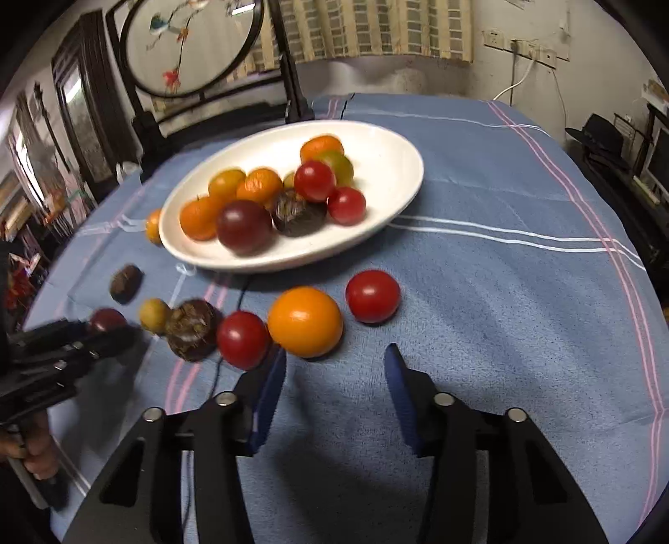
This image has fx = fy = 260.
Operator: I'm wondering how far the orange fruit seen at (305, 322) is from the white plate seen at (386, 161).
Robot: Best guess: 19.4 centimetres.
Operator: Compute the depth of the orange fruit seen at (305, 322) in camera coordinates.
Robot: It's 12.1 centimetres away.
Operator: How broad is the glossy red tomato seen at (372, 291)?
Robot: Just about 2.9 centimetres.
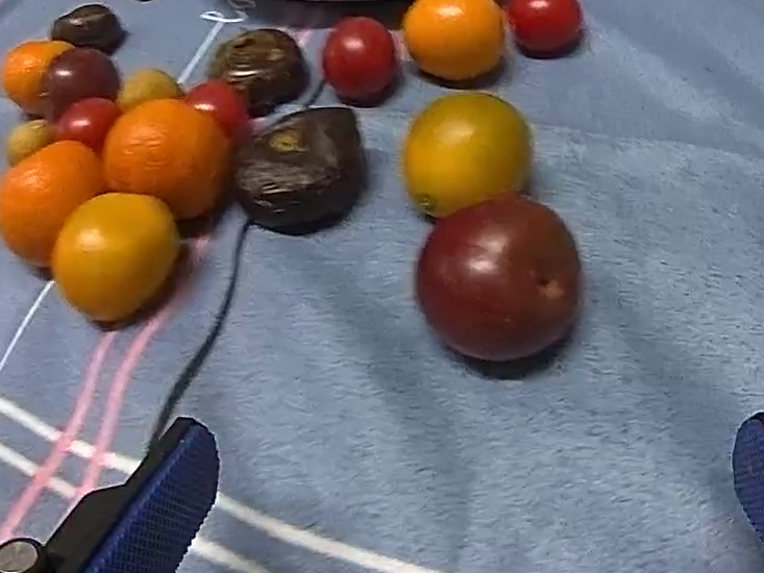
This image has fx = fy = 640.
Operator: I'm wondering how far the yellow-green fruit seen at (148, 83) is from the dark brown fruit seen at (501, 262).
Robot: Best guess: 17.2 centimetres.
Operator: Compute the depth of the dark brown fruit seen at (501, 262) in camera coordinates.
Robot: It's 14.7 centimetres away.
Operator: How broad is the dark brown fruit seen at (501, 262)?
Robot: Just about 3.9 centimetres.
